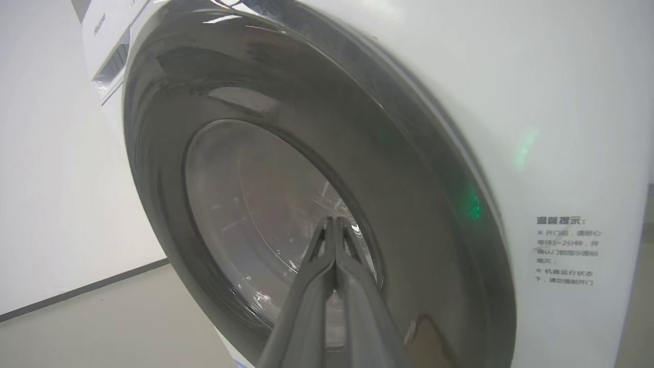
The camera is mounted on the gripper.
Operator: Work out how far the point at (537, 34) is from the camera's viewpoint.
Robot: 10.3 cm
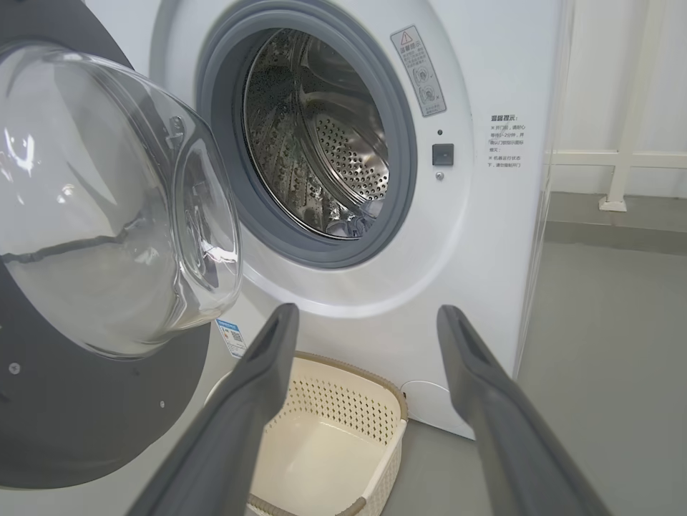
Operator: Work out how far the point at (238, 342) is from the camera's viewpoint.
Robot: 73.2 cm
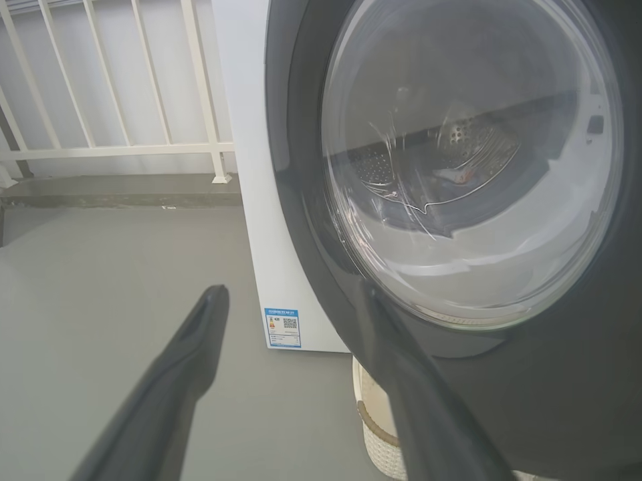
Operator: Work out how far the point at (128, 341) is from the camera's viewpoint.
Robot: 71.9 cm
